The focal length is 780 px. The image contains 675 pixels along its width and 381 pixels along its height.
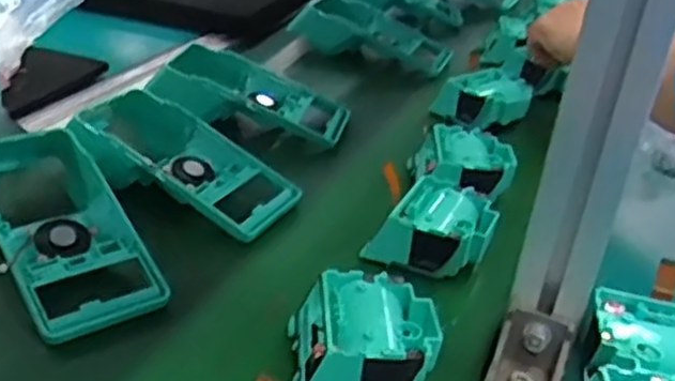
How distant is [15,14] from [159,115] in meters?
0.199

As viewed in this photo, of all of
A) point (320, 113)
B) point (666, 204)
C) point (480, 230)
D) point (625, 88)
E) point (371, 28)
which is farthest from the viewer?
point (371, 28)

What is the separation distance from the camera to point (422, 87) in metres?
0.887

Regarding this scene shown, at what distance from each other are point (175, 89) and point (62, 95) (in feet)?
0.500

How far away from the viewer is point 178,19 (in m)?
0.941

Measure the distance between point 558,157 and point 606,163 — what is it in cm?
2.3

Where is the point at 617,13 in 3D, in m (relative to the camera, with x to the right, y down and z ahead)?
(0.127, -0.080, 0.359)

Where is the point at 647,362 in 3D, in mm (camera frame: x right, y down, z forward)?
(162, 90, 412)

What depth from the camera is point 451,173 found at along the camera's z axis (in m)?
0.587

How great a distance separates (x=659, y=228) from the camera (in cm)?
64.3

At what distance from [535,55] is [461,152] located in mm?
256

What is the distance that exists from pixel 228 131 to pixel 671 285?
16.52 inches

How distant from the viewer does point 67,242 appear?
1.614 feet

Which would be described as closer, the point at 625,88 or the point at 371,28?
the point at 625,88

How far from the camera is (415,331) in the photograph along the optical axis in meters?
0.424

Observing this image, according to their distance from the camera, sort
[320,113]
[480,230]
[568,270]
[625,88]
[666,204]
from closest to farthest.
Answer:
[625,88], [568,270], [480,230], [666,204], [320,113]

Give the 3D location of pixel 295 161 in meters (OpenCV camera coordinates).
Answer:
(-0.039, -0.027, 0.717)

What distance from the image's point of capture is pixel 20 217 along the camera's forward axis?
62.5 cm

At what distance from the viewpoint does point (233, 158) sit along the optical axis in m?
0.623

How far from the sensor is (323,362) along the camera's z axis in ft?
1.319

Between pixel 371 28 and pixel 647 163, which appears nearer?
pixel 647 163

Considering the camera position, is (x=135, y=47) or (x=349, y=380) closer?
(x=349, y=380)

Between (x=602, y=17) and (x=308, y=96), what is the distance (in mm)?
416
